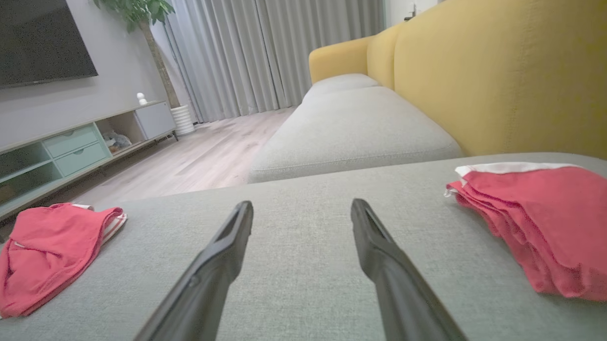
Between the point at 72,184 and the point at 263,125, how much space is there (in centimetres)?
192.3

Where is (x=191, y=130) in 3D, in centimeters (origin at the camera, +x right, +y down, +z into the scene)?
(-149.7, -53.0, 327.5)

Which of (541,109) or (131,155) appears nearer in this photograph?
(541,109)

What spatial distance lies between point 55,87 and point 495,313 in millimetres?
3044

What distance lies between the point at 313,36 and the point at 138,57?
2.20 m

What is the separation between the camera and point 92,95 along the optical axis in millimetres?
2344

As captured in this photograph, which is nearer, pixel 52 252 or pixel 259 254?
pixel 259 254

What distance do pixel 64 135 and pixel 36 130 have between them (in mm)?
365

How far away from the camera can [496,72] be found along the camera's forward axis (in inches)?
20.11

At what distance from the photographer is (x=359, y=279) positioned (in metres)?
0.21

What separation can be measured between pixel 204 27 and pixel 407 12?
2.67 m

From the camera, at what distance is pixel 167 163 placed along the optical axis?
2.16m

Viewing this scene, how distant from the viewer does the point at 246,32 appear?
3.39 m

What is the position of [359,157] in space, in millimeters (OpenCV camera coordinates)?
(135, -30, 596)

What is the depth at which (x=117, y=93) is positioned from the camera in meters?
2.62

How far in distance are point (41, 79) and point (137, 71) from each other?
1.19 meters

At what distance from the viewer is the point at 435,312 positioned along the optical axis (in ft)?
0.20

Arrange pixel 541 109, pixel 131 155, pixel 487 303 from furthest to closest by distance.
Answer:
1. pixel 131 155
2. pixel 541 109
3. pixel 487 303

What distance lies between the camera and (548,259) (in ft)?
0.55

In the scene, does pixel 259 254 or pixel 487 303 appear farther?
pixel 259 254

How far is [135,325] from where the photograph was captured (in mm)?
208

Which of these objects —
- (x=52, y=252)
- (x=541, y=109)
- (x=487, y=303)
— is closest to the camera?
(x=487, y=303)

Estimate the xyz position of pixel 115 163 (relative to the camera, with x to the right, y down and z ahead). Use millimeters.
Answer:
(-2009, -78, 2543)
